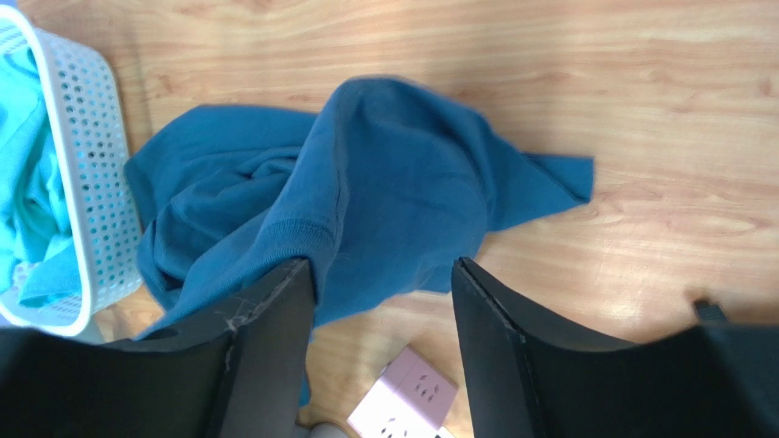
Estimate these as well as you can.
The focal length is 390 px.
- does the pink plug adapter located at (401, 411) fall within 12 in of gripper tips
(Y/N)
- Y
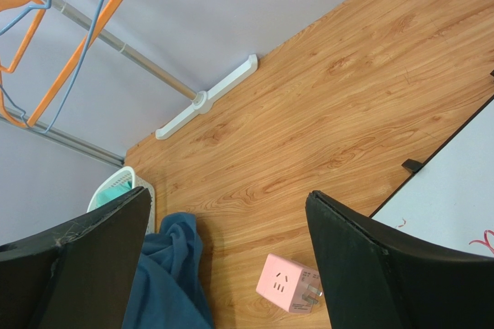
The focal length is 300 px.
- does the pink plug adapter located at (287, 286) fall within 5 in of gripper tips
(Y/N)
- N
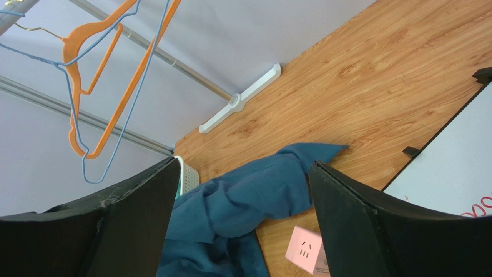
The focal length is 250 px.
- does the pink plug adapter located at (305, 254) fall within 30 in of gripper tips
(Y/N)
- Y
